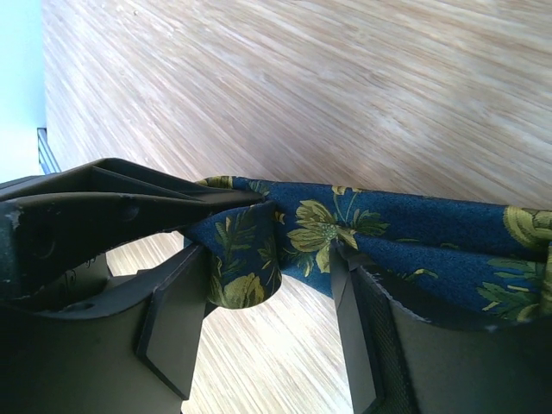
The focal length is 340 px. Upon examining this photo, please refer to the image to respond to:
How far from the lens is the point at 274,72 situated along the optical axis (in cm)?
16.8

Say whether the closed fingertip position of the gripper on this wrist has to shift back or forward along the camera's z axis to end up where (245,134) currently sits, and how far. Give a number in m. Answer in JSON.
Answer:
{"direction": "forward", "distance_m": 0.042}

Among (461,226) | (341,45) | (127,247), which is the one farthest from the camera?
(127,247)

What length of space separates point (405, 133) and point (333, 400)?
0.444 feet

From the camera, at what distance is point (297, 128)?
0.532 ft

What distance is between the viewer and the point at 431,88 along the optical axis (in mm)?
115

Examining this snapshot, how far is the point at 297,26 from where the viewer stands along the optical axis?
0.153 meters

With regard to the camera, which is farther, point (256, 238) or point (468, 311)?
point (256, 238)

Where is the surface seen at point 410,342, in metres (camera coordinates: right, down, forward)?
(0.027, 0.027, 0.067)

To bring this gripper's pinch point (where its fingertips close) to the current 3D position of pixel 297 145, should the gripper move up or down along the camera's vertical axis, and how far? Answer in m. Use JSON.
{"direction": "up", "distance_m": 0.048}

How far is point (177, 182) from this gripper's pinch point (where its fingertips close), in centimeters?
5.4

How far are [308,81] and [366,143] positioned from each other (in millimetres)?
42

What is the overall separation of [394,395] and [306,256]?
3.22 inches

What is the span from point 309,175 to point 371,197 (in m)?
0.040

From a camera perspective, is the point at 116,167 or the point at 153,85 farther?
the point at 153,85

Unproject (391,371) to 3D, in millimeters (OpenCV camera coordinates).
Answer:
(26, 38, 77)

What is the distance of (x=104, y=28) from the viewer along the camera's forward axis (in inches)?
12.91

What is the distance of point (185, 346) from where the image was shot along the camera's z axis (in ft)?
0.344

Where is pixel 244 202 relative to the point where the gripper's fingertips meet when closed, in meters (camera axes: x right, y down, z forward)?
(-0.012, -0.020, 0.008)

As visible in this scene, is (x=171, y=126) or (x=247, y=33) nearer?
(x=247, y=33)

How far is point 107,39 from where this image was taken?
32.6 centimetres

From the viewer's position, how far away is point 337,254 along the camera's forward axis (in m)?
0.135

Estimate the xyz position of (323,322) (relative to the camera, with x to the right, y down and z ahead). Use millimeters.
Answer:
(23, 57, 168)

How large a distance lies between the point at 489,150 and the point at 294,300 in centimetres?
11.7

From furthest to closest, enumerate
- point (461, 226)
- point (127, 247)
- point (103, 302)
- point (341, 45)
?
point (127, 247), point (341, 45), point (461, 226), point (103, 302)

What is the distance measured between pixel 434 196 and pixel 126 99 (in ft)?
0.962

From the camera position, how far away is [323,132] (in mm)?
151
